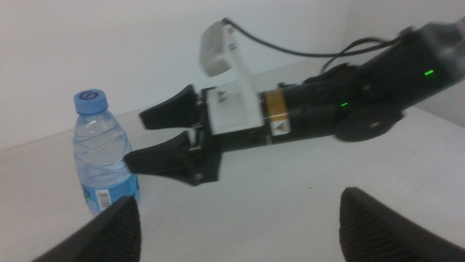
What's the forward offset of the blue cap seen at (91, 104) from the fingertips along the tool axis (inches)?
9
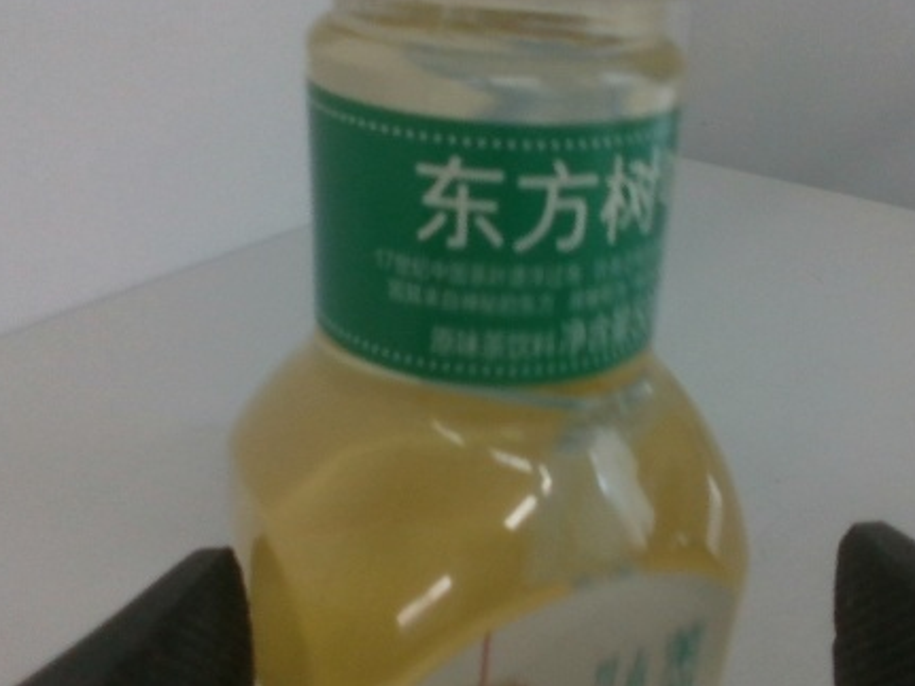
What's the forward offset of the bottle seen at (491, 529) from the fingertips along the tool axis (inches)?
8
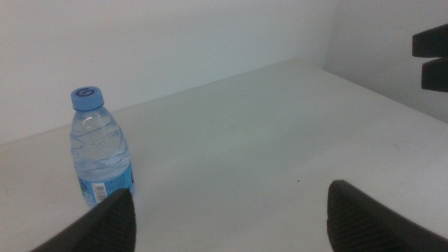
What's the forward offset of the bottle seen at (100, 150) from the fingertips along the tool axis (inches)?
9
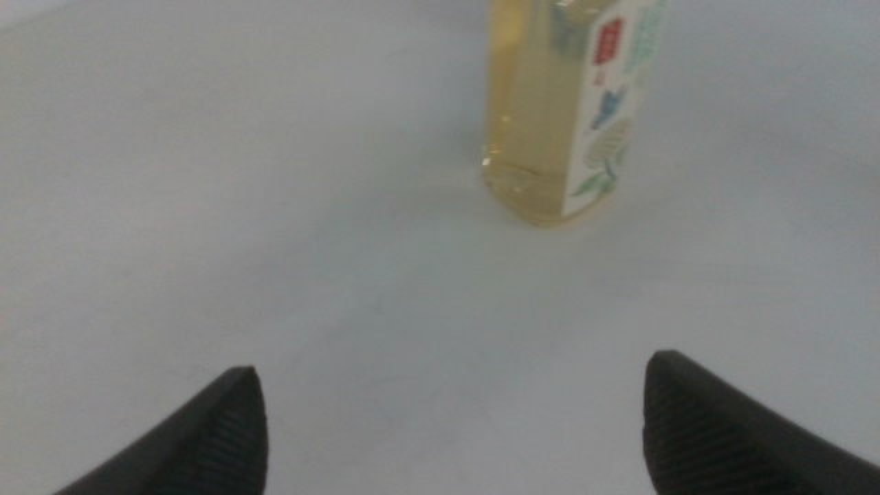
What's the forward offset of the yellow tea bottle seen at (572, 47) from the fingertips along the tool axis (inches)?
6
